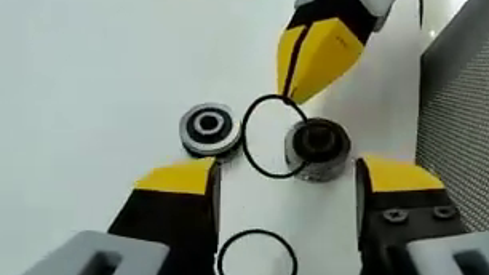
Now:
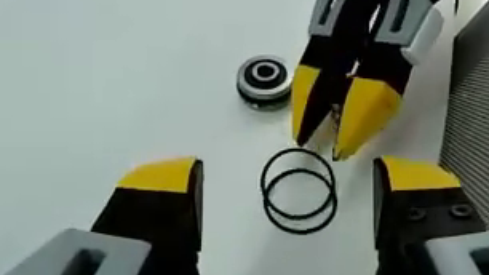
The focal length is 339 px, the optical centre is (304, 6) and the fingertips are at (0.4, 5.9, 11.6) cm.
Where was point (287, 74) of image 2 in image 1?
[233, 123]
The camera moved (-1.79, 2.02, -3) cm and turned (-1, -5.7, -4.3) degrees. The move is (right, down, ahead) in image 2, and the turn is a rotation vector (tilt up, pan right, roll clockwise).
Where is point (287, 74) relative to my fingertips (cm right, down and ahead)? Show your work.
Match in image 1: (233, 123)
Lens distortion: too large to triangulate
Estimated depth ≈ 24.6 cm
Right of the camera = (x - centre x) × depth / focal length = (287 - 304) × 24.6 / 339 = -1.2 cm
Down from the camera = (y - centre y) × depth / focal length = (74 - 6) × 24.6 / 339 = 4.9 cm
Offset = (right, down, depth) - fingertips = (-1.2, 4.9, 24.6) - (0.4, 5.9, 11.6) = (-1.6, -1.0, 13.0) cm
Between the fingers? no
